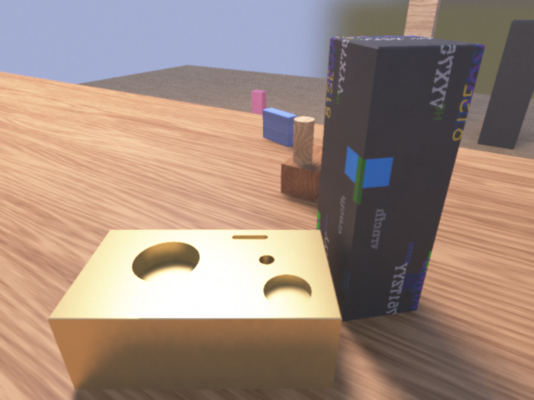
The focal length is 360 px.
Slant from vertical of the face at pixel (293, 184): 0 deg
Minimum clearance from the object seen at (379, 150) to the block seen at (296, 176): 9.1 cm
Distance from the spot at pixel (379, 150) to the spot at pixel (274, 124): 33.2 cm
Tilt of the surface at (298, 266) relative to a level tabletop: 0 deg
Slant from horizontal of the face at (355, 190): 89 deg
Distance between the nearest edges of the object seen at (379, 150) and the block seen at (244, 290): 0.7 cm
